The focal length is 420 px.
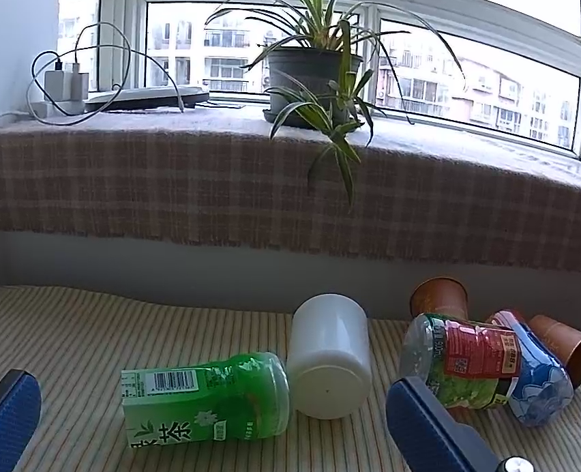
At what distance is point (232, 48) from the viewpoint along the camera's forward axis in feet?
3.741

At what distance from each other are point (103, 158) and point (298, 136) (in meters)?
0.225

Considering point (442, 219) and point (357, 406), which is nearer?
point (357, 406)

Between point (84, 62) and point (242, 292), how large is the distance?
0.853m

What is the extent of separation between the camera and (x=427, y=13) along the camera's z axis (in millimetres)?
1095

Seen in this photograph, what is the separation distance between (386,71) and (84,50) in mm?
863

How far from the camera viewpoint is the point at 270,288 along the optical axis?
51.8cm

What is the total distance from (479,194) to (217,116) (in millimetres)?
372

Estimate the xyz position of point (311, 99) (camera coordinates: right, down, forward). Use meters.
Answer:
(0.025, -0.140, 0.417)

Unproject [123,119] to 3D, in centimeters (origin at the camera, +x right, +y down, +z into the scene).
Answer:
(-22.4, -16.4, 53.0)

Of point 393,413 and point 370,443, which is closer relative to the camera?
point 393,413

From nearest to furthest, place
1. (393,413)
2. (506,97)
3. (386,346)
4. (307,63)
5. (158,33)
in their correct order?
(393,413) → (386,346) → (307,63) → (158,33) → (506,97)

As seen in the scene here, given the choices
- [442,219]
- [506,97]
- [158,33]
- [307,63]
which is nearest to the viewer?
[442,219]

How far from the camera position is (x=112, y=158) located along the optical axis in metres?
0.445

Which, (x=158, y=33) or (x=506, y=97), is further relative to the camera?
(x=506, y=97)

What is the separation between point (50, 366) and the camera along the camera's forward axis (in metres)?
0.325

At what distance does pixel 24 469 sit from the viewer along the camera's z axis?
8.45 inches

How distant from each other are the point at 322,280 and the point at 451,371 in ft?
0.771

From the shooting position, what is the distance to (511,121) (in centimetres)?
127.5

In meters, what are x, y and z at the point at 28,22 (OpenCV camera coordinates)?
(-0.406, -0.363, 0.524)

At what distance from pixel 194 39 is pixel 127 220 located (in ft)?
2.824

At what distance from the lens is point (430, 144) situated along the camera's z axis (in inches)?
22.22

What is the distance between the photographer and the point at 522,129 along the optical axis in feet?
4.223
